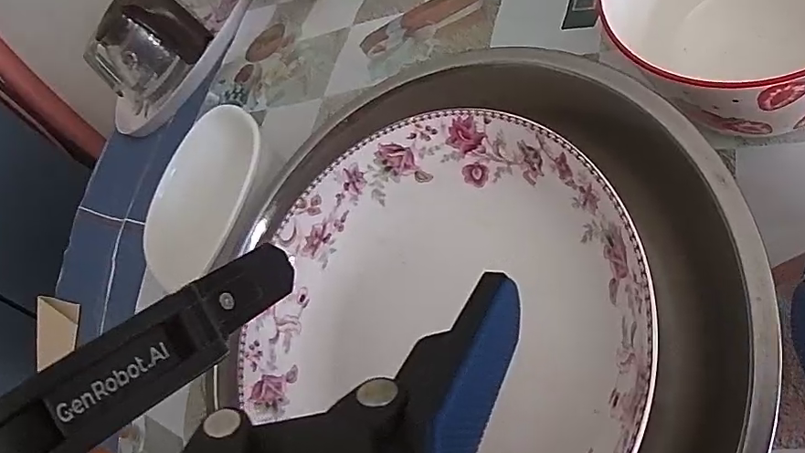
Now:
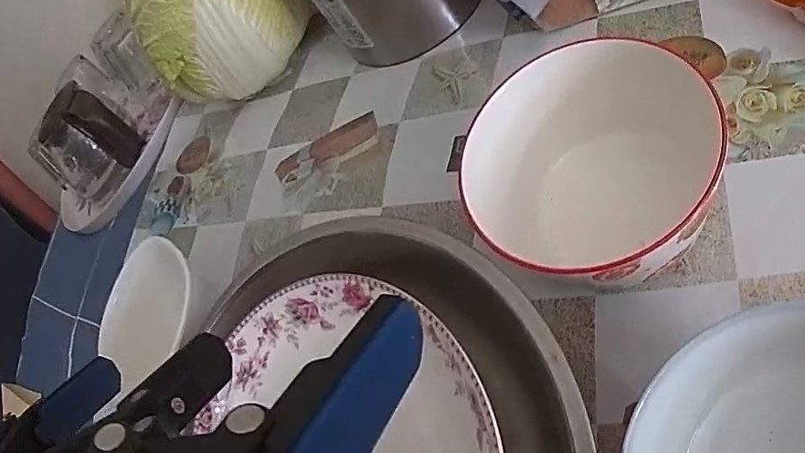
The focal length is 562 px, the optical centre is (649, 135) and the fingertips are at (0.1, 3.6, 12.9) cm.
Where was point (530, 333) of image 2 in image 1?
[690, 155]
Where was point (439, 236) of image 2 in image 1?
[571, 62]
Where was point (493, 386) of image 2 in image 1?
[638, 223]
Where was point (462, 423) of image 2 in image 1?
[589, 274]
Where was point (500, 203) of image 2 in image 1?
[643, 29]
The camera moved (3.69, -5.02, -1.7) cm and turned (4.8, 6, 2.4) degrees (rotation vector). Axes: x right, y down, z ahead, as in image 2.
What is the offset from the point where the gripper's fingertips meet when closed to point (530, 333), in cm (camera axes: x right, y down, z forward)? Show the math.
In image 1: (690, 155)
Lens distortion: too large to triangulate
Depth by eye ≈ 18.6 cm
Right of the camera ≈ -4.2 cm
Down from the camera ≈ 7.0 cm
Offset = (right, down, depth) − fingertips = (-4.2, 7.0, 18.6) − (0.1, 3.6, 12.9) = (-4.3, 3.4, 5.7) cm
Would closing now pinch that exact spot? no
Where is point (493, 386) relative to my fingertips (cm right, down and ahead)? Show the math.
In image 1: (638, 223)
Lens distortion: too large to triangulate
Depth by eye ≈ 18.6 cm
Right of the camera ≈ -5.7 cm
Down from the camera ≈ 9.2 cm
Offset = (right, down, depth) − fingertips = (-5.7, 9.2, 18.6) − (0.1, 3.6, 12.9) = (-5.8, 5.6, 5.7) cm
Would closing now pinch that exact spot? no
